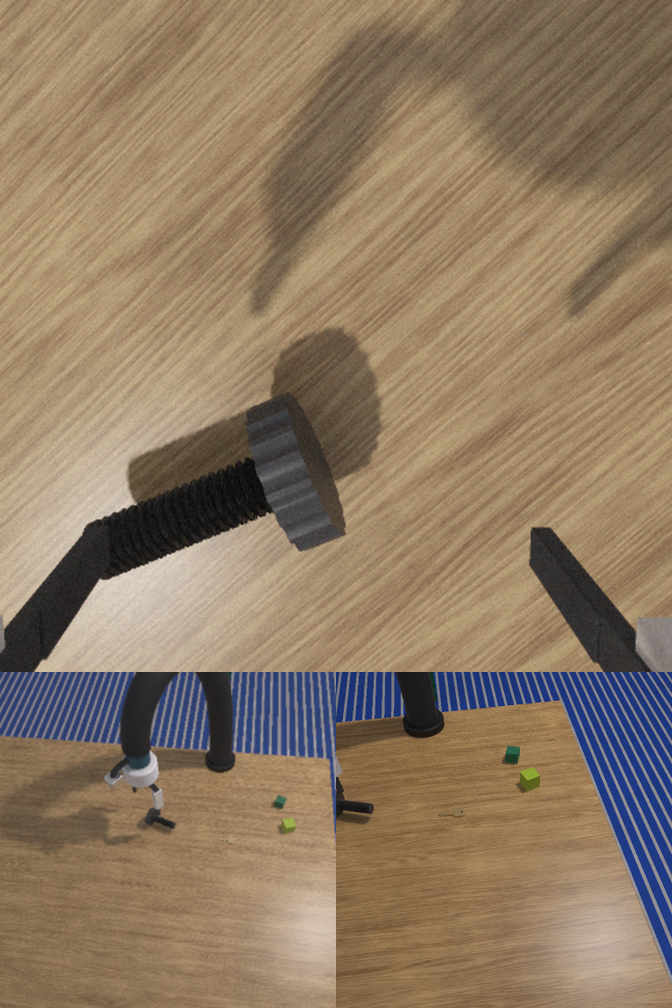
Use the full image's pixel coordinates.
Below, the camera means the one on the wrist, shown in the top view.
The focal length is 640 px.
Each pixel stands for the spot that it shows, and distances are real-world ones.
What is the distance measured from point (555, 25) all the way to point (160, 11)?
127 millimetres

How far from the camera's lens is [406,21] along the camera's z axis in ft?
0.68

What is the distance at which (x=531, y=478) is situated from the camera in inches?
9.08

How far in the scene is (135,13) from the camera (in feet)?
0.67

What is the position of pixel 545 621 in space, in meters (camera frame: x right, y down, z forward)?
(0.077, 0.105, 0.239)

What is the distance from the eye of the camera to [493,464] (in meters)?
0.23

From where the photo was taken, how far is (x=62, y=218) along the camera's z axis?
0.21 m

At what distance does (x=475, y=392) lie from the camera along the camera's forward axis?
0.23 metres

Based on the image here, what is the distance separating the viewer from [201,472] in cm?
22.8

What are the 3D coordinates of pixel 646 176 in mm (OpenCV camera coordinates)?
(102, -53, 215)

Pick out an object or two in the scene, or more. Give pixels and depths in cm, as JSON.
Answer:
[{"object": "bolt", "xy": [238, 494], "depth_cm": 19.6}]

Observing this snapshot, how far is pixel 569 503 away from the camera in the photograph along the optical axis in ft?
0.76

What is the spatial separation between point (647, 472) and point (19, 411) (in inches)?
8.81

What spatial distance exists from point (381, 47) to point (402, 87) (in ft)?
0.05

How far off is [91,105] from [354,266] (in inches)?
4.01
